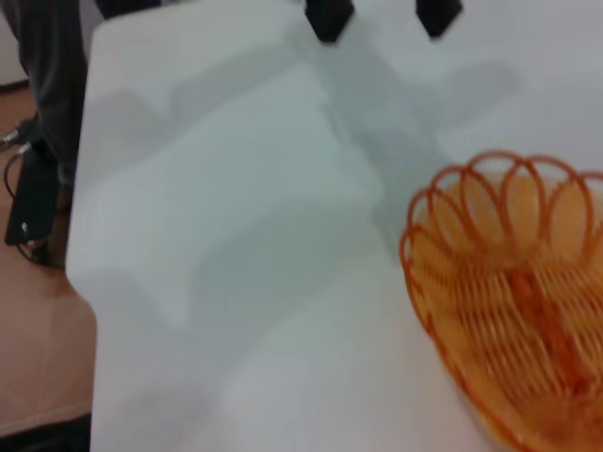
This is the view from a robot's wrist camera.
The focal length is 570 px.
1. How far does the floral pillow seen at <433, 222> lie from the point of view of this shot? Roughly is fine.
No floral pillow visible
2. Could you work out the distance between the surface at <319, 150> and the surface at <369, 226>? Roughly is fine.
Approximately 9 cm
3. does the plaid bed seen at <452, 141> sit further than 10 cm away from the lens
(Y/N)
Plaid bed not visible
4. In terms of distance from the camera, does the surface at <220, 403> exceed the surface at <3, 99>? (Y/N)
N
5. Distance of the basket seen at <513, 321> from the lens? Roughly is fine.
Approximately 31 cm
